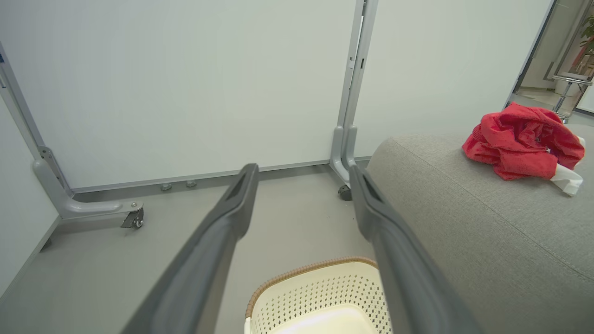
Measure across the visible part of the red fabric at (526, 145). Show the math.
True size ~ 13.9 cm
Endpoints: (505, 179), (548, 110)
Apparent size = sqrt((548 - 505)**2 + (179 - 110)**2) = 81 px
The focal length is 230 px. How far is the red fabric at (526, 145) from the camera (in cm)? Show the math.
Distance from the camera = focal length * true size / apparent size = 230 * 13.9 / 81 = 39.5 cm
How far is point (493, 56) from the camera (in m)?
1.009
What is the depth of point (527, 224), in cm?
34.8
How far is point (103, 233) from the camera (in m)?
0.656
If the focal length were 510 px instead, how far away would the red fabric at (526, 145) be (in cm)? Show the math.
Distance from the camera = focal length * true size / apparent size = 510 * 13.9 / 81 = 87.5 cm
